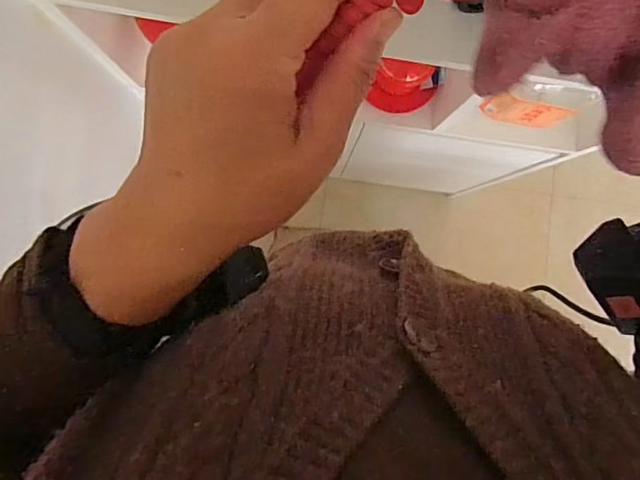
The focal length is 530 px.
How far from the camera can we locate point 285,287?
268 mm

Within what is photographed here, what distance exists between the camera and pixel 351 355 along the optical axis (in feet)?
0.756

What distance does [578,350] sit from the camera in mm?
247

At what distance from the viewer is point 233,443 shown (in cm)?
19.5

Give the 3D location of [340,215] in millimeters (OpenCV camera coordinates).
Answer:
(80, -94, 1836)

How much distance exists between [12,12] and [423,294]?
0.521 m

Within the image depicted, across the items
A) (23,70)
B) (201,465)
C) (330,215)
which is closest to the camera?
(201,465)

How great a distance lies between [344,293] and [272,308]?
0.116 ft

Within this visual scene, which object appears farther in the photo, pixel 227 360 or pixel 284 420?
pixel 227 360

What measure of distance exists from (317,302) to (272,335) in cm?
2.8

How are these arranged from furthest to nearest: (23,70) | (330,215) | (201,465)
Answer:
(330,215) → (23,70) → (201,465)

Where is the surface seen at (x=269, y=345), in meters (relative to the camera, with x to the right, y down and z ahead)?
(-0.020, 0.043, 0.235)

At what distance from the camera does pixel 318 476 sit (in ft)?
0.595

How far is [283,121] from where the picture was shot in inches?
7.51

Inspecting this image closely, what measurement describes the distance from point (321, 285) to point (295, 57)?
0.123m

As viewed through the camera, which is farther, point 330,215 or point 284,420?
point 330,215

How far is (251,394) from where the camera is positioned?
214mm

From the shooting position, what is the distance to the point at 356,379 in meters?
0.220

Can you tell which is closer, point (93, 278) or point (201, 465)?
point (201, 465)

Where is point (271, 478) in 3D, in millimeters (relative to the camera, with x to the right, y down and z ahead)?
(-14, 74, 182)

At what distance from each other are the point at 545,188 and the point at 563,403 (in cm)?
160.9

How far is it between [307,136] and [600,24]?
10.8 cm

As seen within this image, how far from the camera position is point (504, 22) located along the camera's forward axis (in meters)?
0.180
